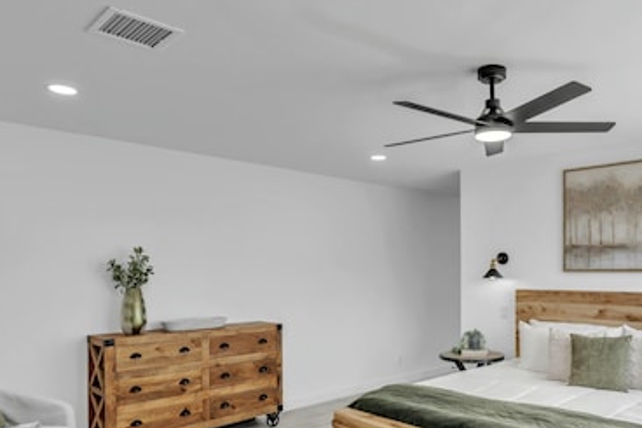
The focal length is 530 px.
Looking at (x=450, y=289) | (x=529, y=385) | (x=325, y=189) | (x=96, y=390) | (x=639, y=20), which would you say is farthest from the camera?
(x=450, y=289)

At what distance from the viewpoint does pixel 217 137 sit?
4.45 meters

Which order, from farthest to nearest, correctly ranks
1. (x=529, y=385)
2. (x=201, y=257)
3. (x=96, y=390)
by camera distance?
(x=201, y=257) → (x=96, y=390) → (x=529, y=385)

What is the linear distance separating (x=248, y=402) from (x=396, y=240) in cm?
283

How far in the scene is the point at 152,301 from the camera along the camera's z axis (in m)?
4.75

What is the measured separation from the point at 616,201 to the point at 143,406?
415 cm

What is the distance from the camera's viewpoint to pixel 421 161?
5.07 metres

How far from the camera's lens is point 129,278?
4.51 m

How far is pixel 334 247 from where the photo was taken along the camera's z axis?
6014mm

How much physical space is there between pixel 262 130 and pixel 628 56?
2.54 metres

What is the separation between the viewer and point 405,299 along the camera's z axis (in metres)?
6.67

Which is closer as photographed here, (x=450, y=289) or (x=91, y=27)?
(x=91, y=27)

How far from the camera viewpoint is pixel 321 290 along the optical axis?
5.88m

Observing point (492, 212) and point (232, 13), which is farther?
point (492, 212)

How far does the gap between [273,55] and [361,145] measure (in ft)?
6.18

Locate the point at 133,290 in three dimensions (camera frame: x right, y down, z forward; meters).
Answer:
(-1.47, 0.63, 4.41)

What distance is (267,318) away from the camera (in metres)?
5.42

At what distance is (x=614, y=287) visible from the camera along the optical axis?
4139 mm

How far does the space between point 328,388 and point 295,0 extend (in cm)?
454

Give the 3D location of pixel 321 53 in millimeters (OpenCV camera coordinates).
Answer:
(22, -771, 2696)

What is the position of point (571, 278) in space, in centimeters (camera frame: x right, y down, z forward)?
(225, 58, 445)

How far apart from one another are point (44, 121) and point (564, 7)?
3604 mm

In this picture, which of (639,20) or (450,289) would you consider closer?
(639,20)
